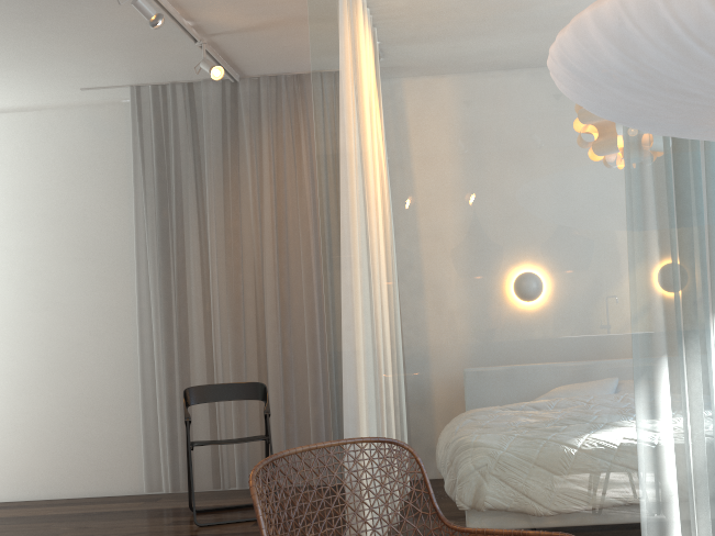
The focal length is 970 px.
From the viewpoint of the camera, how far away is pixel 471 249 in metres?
3.41

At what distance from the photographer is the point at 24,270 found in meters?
7.09

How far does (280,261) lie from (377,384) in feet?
10.4

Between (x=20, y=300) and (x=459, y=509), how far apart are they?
15.3 ft

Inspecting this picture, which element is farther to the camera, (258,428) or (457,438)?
(258,428)

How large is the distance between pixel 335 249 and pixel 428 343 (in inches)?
18.4

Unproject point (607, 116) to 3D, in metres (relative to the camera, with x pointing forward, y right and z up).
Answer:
(2.42, 0.63, 0.38)

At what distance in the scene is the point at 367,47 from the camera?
350cm

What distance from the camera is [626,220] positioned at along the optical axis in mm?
3341

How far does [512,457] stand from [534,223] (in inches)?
32.4

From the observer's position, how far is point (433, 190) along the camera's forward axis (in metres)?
3.44

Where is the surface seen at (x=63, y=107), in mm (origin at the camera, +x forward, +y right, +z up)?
(7131, -2082, 1140)

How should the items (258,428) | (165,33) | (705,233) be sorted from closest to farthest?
1. (705,233)
2. (165,33)
3. (258,428)

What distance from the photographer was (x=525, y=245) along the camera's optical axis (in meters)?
3.38

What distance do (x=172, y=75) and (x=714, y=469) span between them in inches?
178

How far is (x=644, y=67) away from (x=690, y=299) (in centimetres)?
152

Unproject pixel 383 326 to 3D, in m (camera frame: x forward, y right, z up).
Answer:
(3.43, 0.09, -0.21)

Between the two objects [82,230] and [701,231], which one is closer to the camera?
[701,231]

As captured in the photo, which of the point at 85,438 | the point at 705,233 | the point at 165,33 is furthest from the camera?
the point at 85,438

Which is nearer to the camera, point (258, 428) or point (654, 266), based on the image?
point (654, 266)

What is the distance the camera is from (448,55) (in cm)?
346

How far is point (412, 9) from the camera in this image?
3488 millimetres

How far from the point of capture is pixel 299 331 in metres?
6.50
